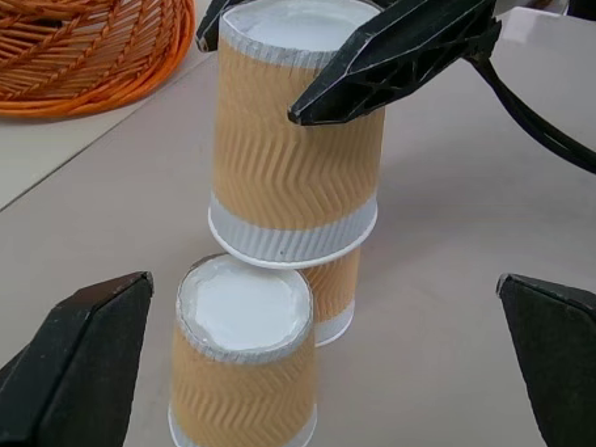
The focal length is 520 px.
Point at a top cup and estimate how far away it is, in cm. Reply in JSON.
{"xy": [295, 205], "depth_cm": 18.1}
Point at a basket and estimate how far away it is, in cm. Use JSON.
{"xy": [9, 28], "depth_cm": 36.7}
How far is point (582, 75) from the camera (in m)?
0.518
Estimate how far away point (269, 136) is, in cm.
16.6
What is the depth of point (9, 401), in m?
0.061
